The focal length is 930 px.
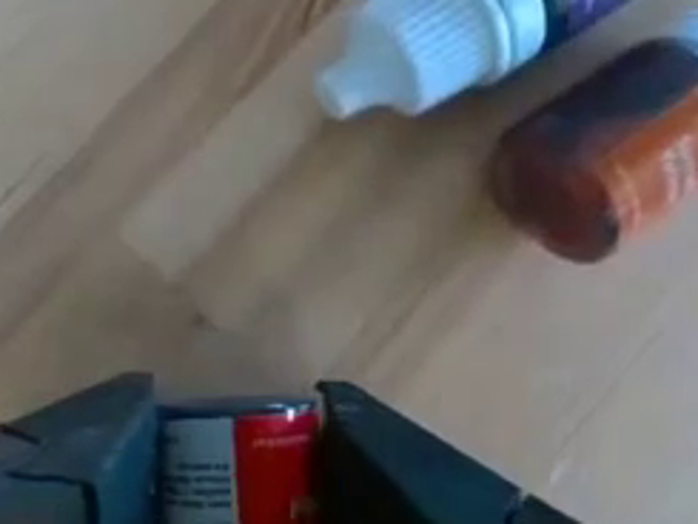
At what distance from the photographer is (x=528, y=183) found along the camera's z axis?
0.108 metres

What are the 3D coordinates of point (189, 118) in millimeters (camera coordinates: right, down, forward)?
(-19, -17, 107)

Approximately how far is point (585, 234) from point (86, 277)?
55 mm

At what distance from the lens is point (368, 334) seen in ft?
0.365

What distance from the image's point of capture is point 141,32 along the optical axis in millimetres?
107

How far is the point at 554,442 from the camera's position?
0.117m

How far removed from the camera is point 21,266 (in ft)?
0.328

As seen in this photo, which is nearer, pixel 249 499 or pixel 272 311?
pixel 249 499

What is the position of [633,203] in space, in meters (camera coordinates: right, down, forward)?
(0.029, -0.006, 0.104)

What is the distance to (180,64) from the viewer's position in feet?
0.353

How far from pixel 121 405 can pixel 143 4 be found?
4.8cm

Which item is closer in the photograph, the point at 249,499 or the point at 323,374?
the point at 249,499

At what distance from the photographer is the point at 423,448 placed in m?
0.088

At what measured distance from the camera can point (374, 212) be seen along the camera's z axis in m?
0.113

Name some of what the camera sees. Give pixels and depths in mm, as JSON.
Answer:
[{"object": "red-labelled bottle", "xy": [240, 511], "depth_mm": 85}]
